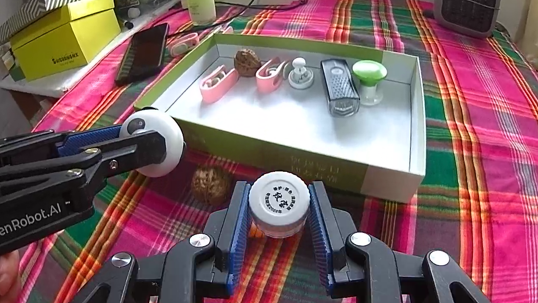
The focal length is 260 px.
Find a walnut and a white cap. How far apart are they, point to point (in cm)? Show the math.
Walnut: pixel (210, 185), depth ≈ 16.8 cm
White cap: pixel (279, 196), depth ≈ 10.9 cm
Difference in the image plane ≈ 4.6 cm
Depth difference = 16.8 - 10.9 = 5.9 cm
Straight-line distance = √(difference in the image plane² + depth difference²) = √(4.6² + 5.9²) = 7.5 cm
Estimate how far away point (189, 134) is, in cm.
20.4
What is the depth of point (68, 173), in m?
0.074
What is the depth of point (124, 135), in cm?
14.7
